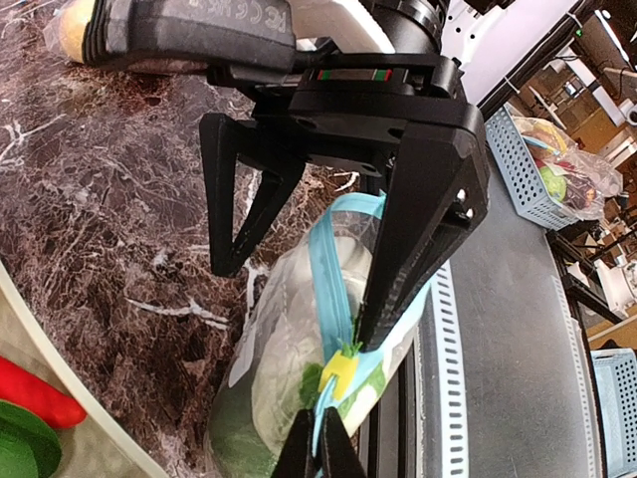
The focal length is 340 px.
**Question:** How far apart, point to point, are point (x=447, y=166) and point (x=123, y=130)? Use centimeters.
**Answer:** 28.0 centimeters

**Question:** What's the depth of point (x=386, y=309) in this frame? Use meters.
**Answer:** 0.108 meters

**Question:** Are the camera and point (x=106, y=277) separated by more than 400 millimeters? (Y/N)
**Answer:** N

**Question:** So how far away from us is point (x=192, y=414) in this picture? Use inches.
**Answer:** 7.2 inches

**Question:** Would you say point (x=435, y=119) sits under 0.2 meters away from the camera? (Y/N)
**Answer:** Y

